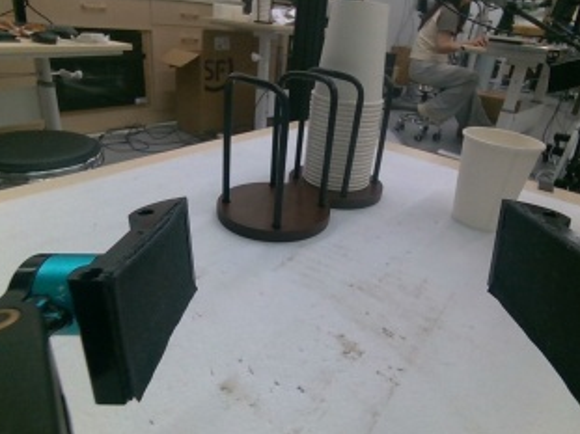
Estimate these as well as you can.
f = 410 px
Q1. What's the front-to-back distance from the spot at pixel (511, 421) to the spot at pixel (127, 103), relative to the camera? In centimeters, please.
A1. about 260.5cm

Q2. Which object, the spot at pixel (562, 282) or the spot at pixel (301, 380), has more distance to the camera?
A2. the spot at pixel (301, 380)

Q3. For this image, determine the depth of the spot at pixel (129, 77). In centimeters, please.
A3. about 276.0cm

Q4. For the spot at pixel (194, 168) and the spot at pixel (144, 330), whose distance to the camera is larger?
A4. the spot at pixel (194, 168)

